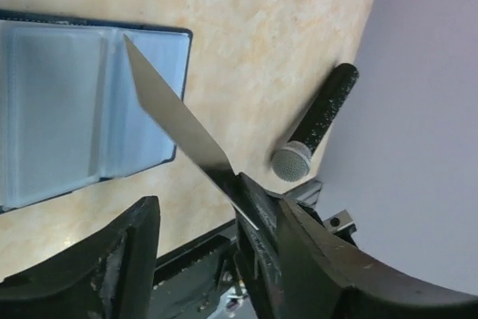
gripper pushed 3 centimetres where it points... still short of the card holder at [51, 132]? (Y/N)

Y

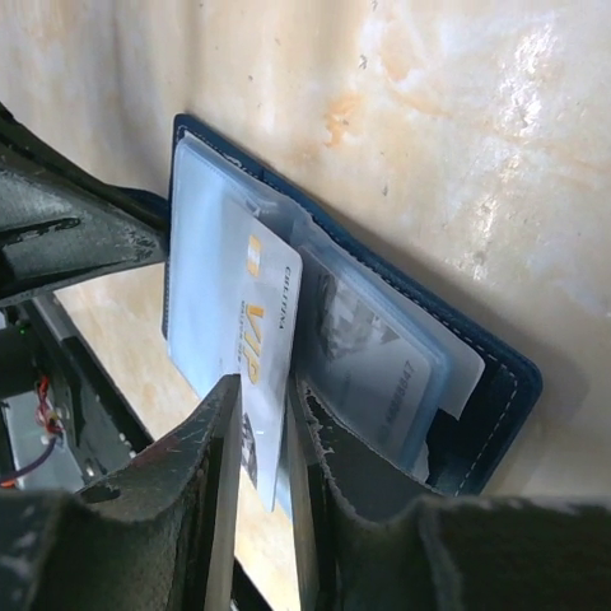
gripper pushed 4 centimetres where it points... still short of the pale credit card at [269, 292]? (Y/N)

N

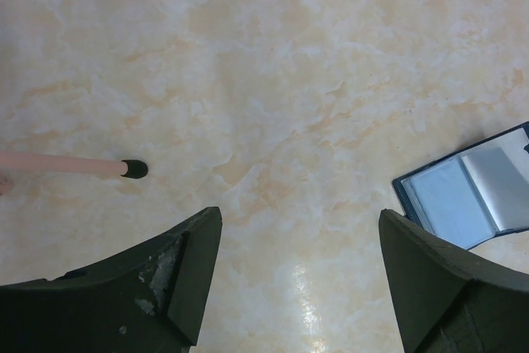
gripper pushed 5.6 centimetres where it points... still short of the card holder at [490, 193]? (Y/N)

Y

